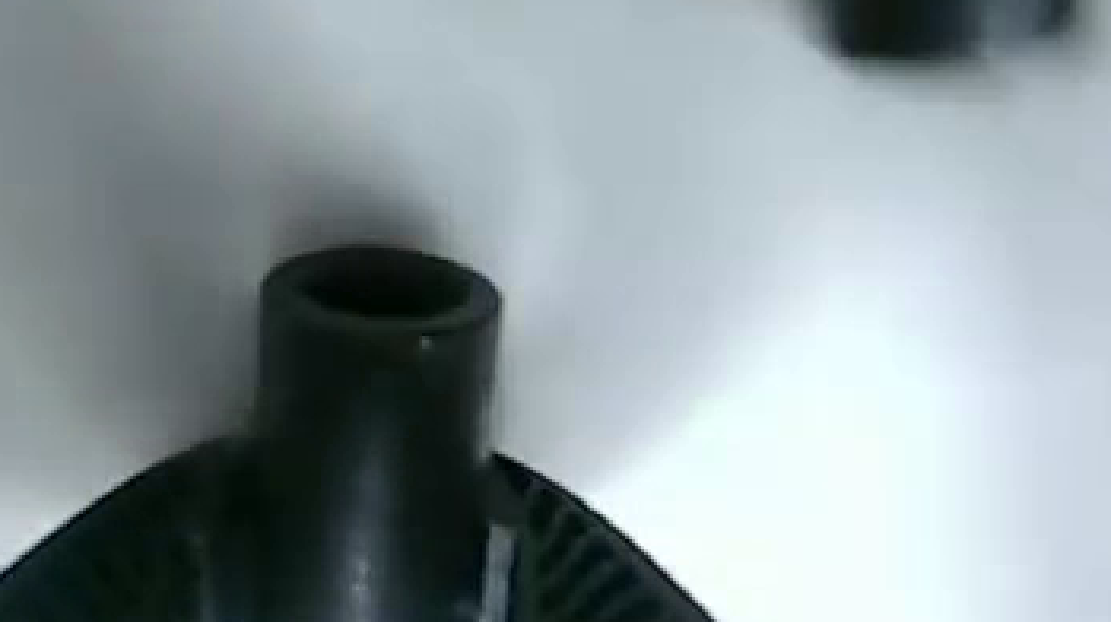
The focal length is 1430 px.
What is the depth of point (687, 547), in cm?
16.5
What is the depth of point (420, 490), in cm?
12.4
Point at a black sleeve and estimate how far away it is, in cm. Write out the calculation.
Pixel: (372, 385)
Edges: (261, 483), (483, 497)
Apparent size = sqrt((483 - 261)^2 + (497 - 483)^2) = 222 px
Physical size ≈ 2.0 cm
Depth = focal length * physical size / apparent size = 1430 * 2.0 / 222 = 12.9 cm
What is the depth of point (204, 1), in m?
0.14
